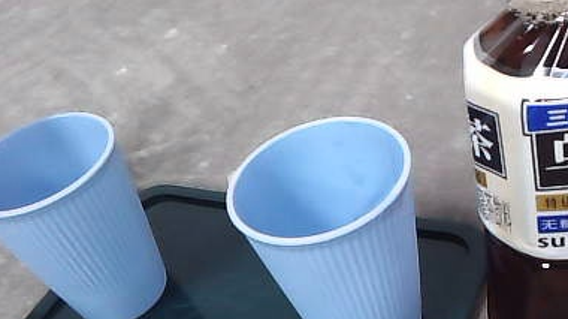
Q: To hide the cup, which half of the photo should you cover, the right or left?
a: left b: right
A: a
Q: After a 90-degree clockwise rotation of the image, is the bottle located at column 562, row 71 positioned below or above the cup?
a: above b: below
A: b
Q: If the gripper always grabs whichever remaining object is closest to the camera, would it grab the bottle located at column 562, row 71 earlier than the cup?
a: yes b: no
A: a
